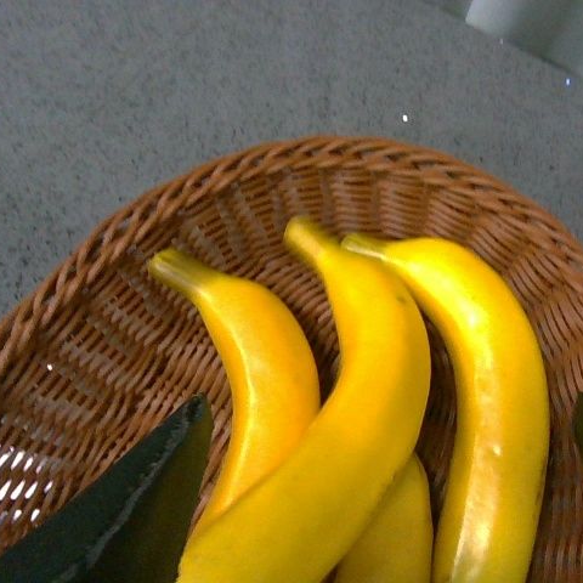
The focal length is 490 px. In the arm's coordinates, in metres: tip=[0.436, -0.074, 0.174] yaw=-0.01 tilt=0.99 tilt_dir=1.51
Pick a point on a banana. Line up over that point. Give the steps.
Banana: pixel (487, 527)
Where the gripper would land: (339, 461)
Error right in the picture ≈ 0.062 m
Error up in the picture ≈ -0.020 m
Picture right, in the arm's axes = (cos(yaw), sin(yaw)) = (cos(-0.01), sin(-0.01)) = (1.000, -0.010)
Picture up, in the arm's axes = (-sin(yaw), cos(yaw)) = (0.010, 1.000)
Move = error right × picture right + error up × picture up = 0.062 × (1.000, -0.010) + (-0.020) × (0.010, 1.000) = (0.062, -0.021) m
New position = tip + move = (0.436, -0.074) + (0.062, -0.021) = (0.498, -0.095) m
Distance to move = √(0.062² + (-0.021)²) = 0.065 m
Lined up to begin with (within 0.02 m)? 0.065 ≥ 0.02, so no
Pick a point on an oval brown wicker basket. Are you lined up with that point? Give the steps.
Oval brown wicker basket: pixel (103, 351)
Where the gripper would land: (339, 461)
Error right in the picture ≈ -0.104 m
Error up in the picture ≈ 0.049 m
Picture right, in the arm's axes = (cos(yaw), sin(yaw)) = (cos(-0.01), sin(-0.01)) = (1.000, -0.010)
Picture up, in the arm's axes = (-sin(yaw), cos(yaw)) = (0.010, 1.000)
Move = error right × picture right + error up × picture up = -0.104 × (1.000, -0.010) + 0.049 × (0.010, 1.000) = (-0.104, 0.050) m
New position = tip + move = (0.436, -0.074) + (-0.104, 0.050) = (0.332, -0.024) m
Distance to move = √((-0.104)² + 0.050²) = 0.115 m
Lined up (within 0.02 m)? 0.115 ≥ 0.02, so no
